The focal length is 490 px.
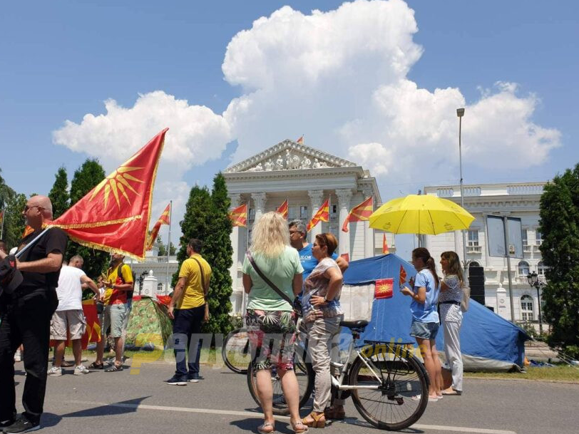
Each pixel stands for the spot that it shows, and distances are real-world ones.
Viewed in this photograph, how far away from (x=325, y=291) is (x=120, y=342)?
485 cm

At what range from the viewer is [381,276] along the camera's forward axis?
952cm

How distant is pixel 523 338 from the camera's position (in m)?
9.42

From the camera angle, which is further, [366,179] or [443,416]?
[366,179]

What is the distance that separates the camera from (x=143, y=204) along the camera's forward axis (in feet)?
16.6

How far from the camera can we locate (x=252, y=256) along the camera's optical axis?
4.19 metres

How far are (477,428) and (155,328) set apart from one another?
31.7 feet

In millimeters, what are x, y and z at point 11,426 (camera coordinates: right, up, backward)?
(-2145, -1615, -3750)

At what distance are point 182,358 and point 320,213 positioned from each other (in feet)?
80.7

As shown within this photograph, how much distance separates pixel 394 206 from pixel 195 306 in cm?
324

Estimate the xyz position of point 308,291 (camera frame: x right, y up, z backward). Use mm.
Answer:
(165, -654, -4354)

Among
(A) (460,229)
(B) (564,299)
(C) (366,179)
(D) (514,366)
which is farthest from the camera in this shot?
(C) (366,179)

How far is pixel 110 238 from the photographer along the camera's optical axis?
480 cm

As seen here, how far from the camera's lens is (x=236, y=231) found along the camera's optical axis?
59.9 m

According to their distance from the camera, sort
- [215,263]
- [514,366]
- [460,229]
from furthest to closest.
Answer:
[215,263]
[514,366]
[460,229]

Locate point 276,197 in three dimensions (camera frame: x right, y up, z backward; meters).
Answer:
(-1.64, 2.45, -60.96)

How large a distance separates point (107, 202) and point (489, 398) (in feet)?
16.3

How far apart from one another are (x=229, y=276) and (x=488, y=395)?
21.2m

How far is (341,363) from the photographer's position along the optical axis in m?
4.54

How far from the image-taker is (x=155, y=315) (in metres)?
12.5

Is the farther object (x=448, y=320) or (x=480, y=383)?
(x=480, y=383)

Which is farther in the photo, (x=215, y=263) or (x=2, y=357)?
(x=215, y=263)

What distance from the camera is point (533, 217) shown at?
47.8 meters
